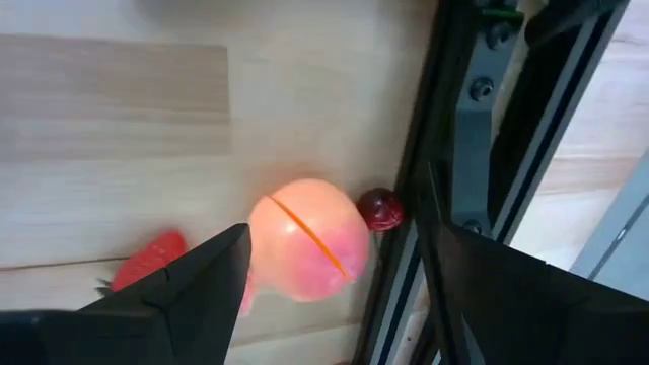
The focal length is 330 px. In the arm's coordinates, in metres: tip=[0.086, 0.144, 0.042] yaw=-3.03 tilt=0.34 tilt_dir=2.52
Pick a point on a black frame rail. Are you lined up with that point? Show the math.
Black frame rail: at (477, 132)
Where the gripper would land: (316, 158)
Offset right in the image ~ 0.059 m
Offset up in the image ~ 0.020 m
Image right, in the arm's axes = (cos(yaw), sin(yaw)) = (cos(-3.03), sin(-3.03)) = (-0.994, -0.111)
Image up, in the arm's axes = (-sin(yaw), cos(yaw)) = (0.111, -0.994)
Move = offset right * image right + offset up * image up = 0.059 * (-0.994, -0.111) + 0.020 * (0.111, -0.994) = (-0.056, -0.026) m
Target = tip + move = (0.086, 0.144) + (-0.056, -0.026) = (0.030, 0.118) m
Distance to move = sqrt((-0.056)**2 + (-0.026)**2) = 0.062 m
Lined up (within 0.02 m)? 0.062 >= 0.02, so no
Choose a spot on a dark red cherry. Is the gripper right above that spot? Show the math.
Dark red cherry: at (380, 207)
Where the gripper would land: (316, 158)
Offset right in the image ~ 0.028 m
Offset up in the image ~ -0.022 m
Image right, in the arm's axes = (cos(yaw), sin(yaw)) = (cos(-3.03), sin(-3.03)) = (-0.994, -0.111)
Image up, in the arm's axes = (-sin(yaw), cos(yaw)) = (0.111, -0.994)
Move = offset right * image right + offset up * image up = 0.028 * (-0.994, -0.111) + (-0.022) * (0.111, -0.994) = (-0.030, 0.019) m
Target = tip + move = (0.086, 0.144) + (-0.030, 0.019) = (0.056, 0.163) m
Distance to move = sqrt((-0.030)**2 + 0.019**2) = 0.036 m
Lined up (within 0.02 m)? 0.036 >= 0.02, so no
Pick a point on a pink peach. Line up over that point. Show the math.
Pink peach: at (308, 241)
Where the gripper would land: (316, 158)
Offset right in the image ~ -0.012 m
Offset up in the image ~ -0.016 m
Image right, in the arm's axes = (cos(yaw), sin(yaw)) = (cos(-3.03), sin(-3.03)) = (-0.994, -0.111)
Image up, in the arm's axes = (-sin(yaw), cos(yaw)) = (0.111, -0.994)
Move = offset right * image right + offset up * image up = -0.012 * (-0.994, -0.111) + (-0.016) * (0.111, -0.994) = (0.010, 0.017) m
Target = tip + move = (0.086, 0.144) + (0.010, 0.017) = (0.096, 0.161) m
Distance to move = sqrt(0.010**2 + 0.017**2) = 0.01972 m
Lined up already (within 0.02 m)? 0.01972 < 0.02, so yes
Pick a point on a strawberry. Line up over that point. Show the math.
Strawberry: at (152, 261)
Where the gripper would land: (316, 158)
Offset right in the image ~ -0.077 m
Offset up in the image ~ -0.034 m
Image right, in the arm's axes = (cos(yaw), sin(yaw)) = (cos(-3.03), sin(-3.03)) = (-0.994, -0.111)
Image up, in the arm's axes = (-sin(yaw), cos(yaw)) = (0.111, -0.994)
Move = offset right * image right + offset up * image up = -0.077 * (-0.994, -0.111) + (-0.034) * (0.111, -0.994) = (0.073, 0.042) m
Target = tip + move = (0.086, 0.144) + (0.073, 0.042) = (0.159, 0.186) m
Distance to move = sqrt(0.073**2 + 0.042**2) = 0.084 m
Lined up already (within 0.02 m)? 0.084 >= 0.02, so no
